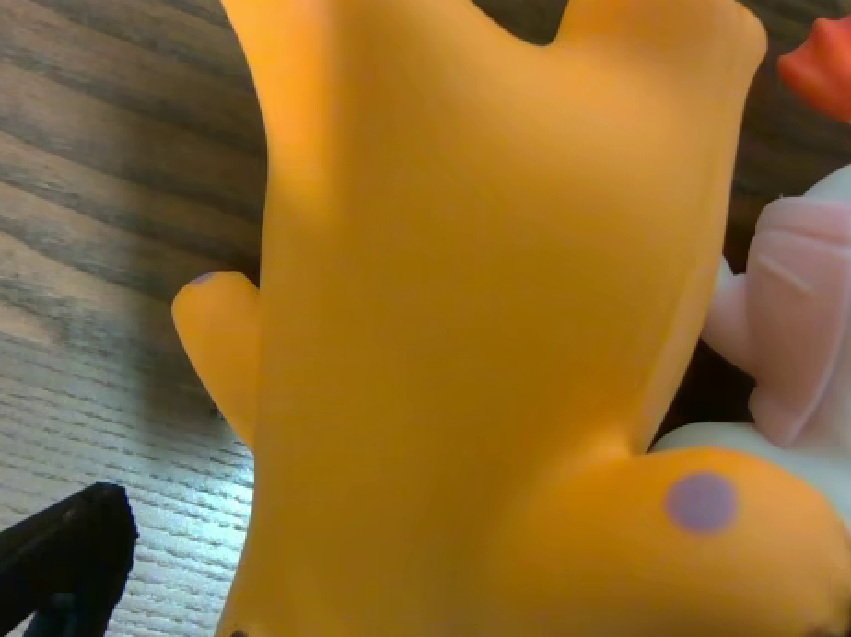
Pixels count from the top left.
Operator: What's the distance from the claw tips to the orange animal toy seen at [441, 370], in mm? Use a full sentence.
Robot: The gap between the jaw tips and the orange animal toy seen at [441, 370] is about 35 mm.
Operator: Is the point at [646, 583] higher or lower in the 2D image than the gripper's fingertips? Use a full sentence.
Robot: The point at [646, 583] is lower in the 2D image.
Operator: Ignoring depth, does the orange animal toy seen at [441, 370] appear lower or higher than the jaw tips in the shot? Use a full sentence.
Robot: In the shot, the orange animal toy seen at [441, 370] appears higher than the jaw tips.
